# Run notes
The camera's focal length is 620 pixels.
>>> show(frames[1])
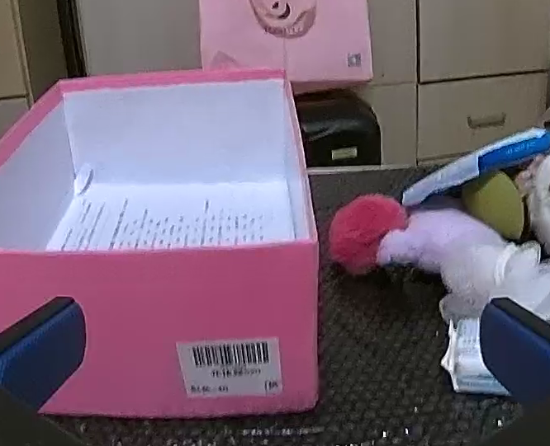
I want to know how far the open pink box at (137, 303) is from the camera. 289 mm
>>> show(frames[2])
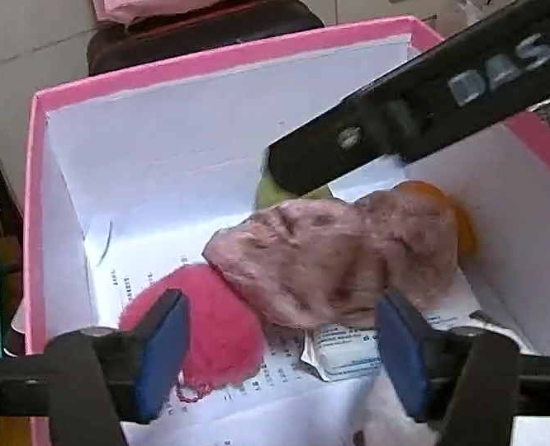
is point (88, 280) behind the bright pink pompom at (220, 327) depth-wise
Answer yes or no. yes
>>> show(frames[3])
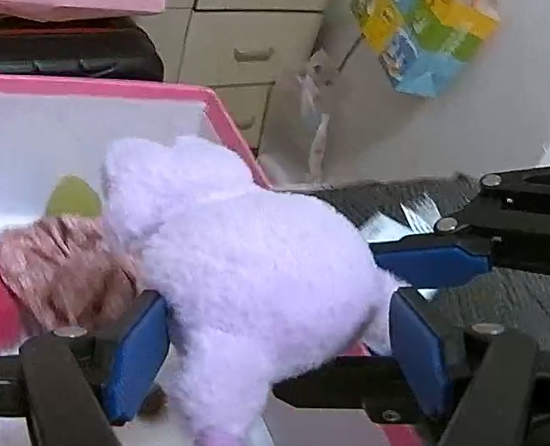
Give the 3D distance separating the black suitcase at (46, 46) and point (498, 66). 741 mm
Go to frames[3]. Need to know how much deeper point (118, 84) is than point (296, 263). 202 mm
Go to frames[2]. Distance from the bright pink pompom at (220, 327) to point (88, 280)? 93 mm
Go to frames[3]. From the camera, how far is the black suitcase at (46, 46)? 864 mm
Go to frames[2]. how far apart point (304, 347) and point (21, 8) 822 mm
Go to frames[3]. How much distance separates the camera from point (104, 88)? 355 mm
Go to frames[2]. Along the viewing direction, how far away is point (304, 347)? 285 mm
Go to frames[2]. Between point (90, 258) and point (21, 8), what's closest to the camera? point (90, 258)
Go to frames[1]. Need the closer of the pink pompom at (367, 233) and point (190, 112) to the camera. the pink pompom at (367, 233)
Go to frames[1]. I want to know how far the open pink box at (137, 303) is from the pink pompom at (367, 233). 188 mm
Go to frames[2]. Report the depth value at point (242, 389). 279 mm
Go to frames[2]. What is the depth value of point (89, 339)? 107 mm
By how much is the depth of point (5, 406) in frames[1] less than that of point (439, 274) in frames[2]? 198 mm
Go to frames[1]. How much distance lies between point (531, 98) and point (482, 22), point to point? 240 mm
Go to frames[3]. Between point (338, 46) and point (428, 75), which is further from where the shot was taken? point (338, 46)
